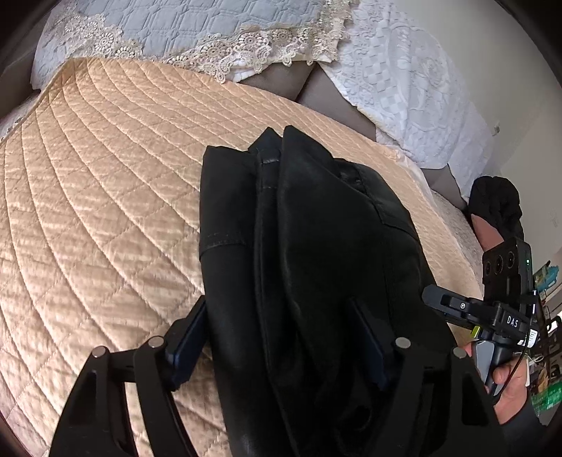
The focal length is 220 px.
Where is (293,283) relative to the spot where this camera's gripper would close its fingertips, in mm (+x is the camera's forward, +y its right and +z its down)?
(-33, 7, -15)

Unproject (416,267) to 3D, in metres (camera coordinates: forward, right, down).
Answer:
(0.132, 0.099, 0.019)

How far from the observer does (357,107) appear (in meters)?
0.451

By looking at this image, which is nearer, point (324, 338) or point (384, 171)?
point (324, 338)

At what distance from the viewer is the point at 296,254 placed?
0.104 meters

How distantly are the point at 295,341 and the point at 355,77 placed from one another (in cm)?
58.7

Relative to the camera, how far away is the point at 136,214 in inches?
4.91

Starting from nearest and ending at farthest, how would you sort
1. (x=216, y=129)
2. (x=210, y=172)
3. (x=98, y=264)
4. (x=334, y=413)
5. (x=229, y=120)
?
(x=334, y=413)
(x=98, y=264)
(x=210, y=172)
(x=216, y=129)
(x=229, y=120)

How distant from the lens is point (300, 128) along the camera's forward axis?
1.233 ft

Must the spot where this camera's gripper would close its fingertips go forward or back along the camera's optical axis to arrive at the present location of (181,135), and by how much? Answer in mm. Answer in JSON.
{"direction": "forward", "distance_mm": 73}

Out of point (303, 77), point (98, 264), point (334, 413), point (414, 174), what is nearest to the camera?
point (334, 413)

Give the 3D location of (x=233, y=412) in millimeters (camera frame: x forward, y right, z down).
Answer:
(71, -20, 75)

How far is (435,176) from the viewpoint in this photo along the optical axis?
0.730 m

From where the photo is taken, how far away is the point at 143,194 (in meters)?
0.136

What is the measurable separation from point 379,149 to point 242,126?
1.388ft

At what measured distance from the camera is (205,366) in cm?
9.3

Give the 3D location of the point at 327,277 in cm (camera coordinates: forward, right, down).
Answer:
(10.3, 2.4, 1.8)

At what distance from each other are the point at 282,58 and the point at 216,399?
51.1cm

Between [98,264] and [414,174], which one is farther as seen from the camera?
[414,174]

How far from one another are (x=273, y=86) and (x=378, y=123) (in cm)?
30.1

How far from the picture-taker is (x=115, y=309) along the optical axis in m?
0.086

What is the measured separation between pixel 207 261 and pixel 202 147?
0.151 metres

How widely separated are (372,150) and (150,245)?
534 millimetres

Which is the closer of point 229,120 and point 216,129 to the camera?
point 216,129

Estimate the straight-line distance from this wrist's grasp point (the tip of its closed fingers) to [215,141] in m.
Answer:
0.189

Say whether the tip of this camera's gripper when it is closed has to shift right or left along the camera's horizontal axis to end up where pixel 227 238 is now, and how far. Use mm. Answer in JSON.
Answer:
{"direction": "left", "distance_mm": 28}

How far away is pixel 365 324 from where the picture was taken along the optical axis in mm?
83
